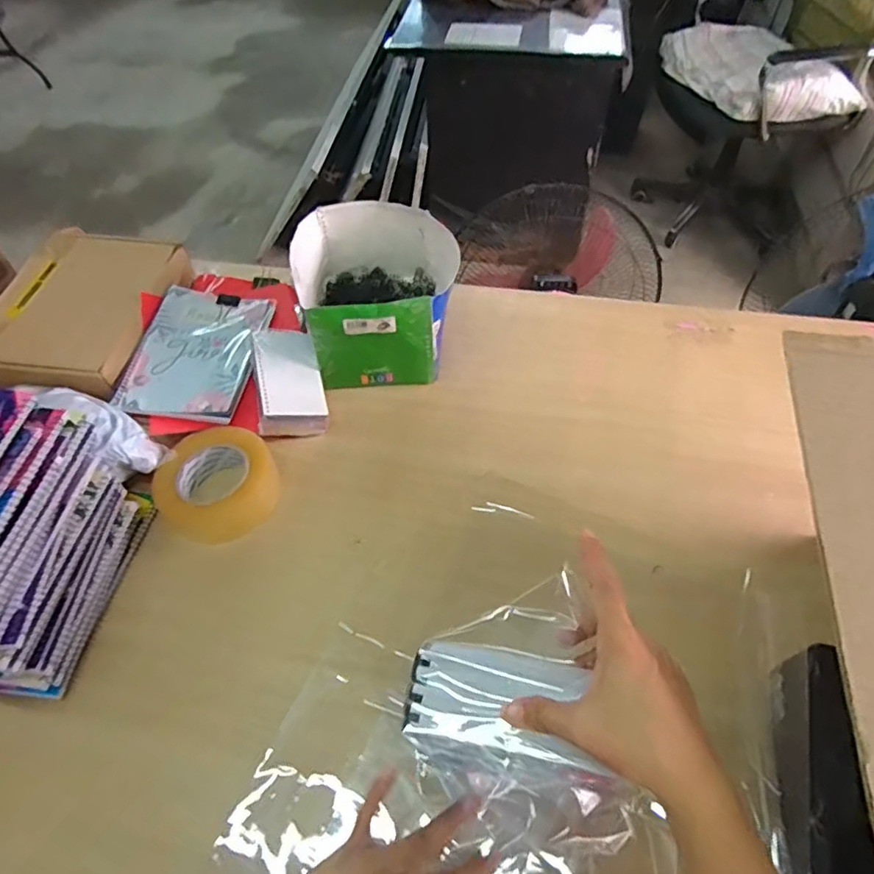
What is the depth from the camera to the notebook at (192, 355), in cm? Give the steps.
Edges: (111, 403), (273, 304)
Real size parallel to the image plane ≈ 25.3 cm
Size in the image = √((273 − 111)² + (403 − 304)²) = 190 px
Focal length ≈ 570 px
Depth = focal length × real size / size in the image = 570 × 25.3 / 190 = 75.9 cm
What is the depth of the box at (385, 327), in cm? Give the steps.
Edges: (373, 201), (373, 387)
Real size parallel to the image plane ≈ 25.7 cm
Size in the image = 387 − 201 = 186 px
Depth = focal length × real size / size in the image = 570 × 25.7 / 186 = 78.8 cm
